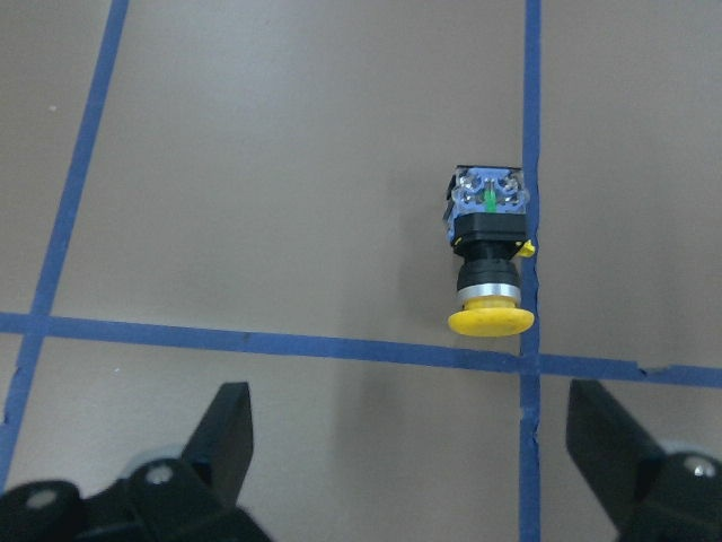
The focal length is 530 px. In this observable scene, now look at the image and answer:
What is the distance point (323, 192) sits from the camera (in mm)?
278

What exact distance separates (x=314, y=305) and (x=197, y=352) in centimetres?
6.0

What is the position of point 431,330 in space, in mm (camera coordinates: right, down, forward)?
(31, 30, 263)

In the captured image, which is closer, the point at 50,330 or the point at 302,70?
the point at 50,330

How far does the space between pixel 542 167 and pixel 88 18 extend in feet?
0.880

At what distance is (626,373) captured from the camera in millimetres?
261

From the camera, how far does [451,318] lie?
243mm

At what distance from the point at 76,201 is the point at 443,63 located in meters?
0.212

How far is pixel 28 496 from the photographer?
0.303ft

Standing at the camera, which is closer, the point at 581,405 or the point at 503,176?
the point at 581,405

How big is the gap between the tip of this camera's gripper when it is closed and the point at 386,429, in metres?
0.097

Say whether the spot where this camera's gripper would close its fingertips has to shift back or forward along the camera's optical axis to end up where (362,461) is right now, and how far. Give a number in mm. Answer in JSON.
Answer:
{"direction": "forward", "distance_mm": 85}

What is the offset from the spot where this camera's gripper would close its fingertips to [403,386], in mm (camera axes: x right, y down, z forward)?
(5, 18, 95)

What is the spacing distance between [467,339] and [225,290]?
123 mm

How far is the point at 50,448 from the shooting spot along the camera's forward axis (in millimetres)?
239

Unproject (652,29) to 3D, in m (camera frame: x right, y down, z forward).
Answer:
(0.169, -0.143, 0.315)

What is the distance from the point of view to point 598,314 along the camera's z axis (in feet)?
0.881

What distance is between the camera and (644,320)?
0.269 meters

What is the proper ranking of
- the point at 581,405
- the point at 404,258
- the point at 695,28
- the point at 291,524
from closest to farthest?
the point at 581,405 → the point at 291,524 → the point at 404,258 → the point at 695,28

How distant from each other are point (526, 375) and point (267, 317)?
130 millimetres

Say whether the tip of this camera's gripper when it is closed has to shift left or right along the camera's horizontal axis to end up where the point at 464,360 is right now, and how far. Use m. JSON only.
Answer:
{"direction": "right", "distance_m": 0.035}

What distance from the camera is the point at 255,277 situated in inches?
10.42

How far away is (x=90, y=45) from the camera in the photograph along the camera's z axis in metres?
0.294

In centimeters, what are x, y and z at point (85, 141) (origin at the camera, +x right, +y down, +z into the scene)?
(-15.1, -6.8, 27.9)

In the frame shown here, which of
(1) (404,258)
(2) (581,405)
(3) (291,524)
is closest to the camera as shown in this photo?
(2) (581,405)

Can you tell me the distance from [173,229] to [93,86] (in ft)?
0.317

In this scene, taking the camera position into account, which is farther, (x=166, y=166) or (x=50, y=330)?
(x=166, y=166)
